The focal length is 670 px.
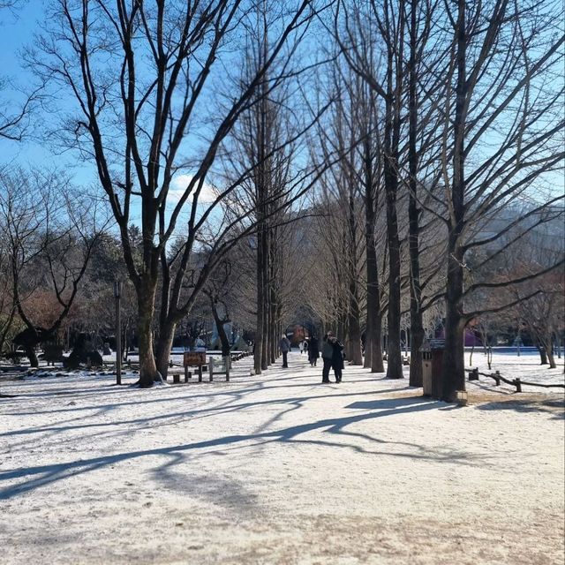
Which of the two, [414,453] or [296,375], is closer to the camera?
[414,453]

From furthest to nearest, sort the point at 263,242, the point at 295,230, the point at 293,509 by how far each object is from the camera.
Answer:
the point at 295,230, the point at 263,242, the point at 293,509

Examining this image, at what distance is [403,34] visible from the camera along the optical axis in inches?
445

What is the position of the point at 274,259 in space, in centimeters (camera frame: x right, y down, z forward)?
(-42, -117, 3369)

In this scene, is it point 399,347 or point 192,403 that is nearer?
point 192,403

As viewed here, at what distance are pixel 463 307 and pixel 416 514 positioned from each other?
283 inches

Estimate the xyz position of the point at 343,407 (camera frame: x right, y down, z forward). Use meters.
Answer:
(1.02, 2.07, 11.18)

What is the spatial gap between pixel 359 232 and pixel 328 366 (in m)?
11.9

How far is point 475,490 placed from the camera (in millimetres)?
5027

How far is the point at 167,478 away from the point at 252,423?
11.3 ft

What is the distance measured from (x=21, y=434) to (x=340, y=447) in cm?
421

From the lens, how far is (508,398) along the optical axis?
6.48m

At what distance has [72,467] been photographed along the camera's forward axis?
6.57m

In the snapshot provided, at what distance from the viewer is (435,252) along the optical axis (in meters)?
20.6

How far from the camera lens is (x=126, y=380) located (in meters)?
19.5

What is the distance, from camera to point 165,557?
160 inches

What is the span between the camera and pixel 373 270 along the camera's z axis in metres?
23.4

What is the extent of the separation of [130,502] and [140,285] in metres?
11.8

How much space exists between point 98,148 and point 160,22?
3.40 m

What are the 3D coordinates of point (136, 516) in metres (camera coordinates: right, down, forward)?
(-1.06, 1.70, 4.88)

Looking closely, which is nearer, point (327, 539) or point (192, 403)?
point (327, 539)

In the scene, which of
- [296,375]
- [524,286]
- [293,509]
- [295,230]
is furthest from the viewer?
[295,230]

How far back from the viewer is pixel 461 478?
5.43m
